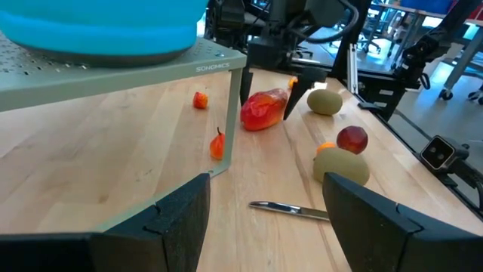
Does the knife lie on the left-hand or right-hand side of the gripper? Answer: right
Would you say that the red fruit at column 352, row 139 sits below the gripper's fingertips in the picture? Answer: no
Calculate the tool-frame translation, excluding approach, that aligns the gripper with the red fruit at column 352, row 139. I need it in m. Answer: right 0.160 meters and down 0.076 meters
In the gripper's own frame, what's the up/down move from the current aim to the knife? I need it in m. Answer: down 0.120 meters
